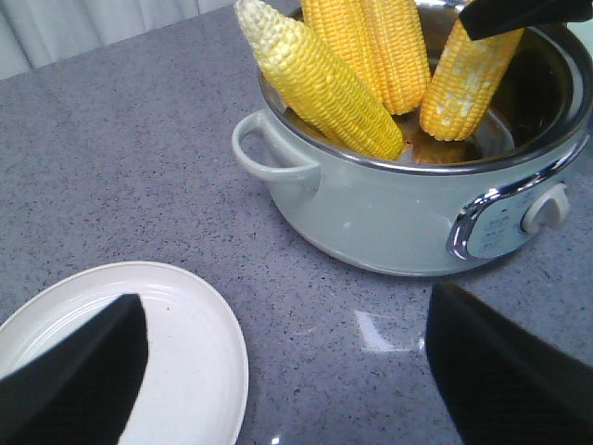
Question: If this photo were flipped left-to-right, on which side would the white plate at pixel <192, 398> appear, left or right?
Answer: right

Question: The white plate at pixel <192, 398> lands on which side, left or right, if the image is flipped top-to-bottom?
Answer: left

